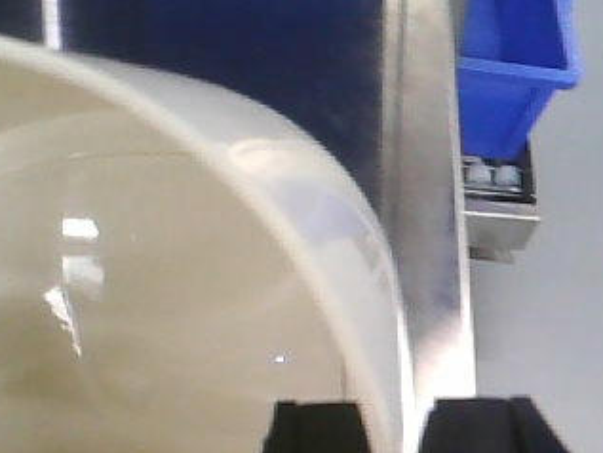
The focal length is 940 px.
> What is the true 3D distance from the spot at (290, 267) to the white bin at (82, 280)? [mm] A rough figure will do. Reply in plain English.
About 39 millimeters apart.
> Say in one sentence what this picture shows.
It shows a close view of my gripper at the rim of a large off-white container, with a metal edge and a blue plastic container nearby.
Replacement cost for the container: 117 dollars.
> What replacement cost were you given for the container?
117 dollars
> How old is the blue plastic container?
I can't tell its age from the photo.
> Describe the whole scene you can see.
A large, glossy cream-white container with a curved rim fills the left side of the view, and the dark tips of my gripper are at the bottom edge. Behind it is a dark blue surface bordered by a shiny metal edge. At the upper right there is a bright blue plastic container above a small metallic fixture, with a plain grey area beyond.
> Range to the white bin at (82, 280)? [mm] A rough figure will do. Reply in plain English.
Depth: 183 millimeters.
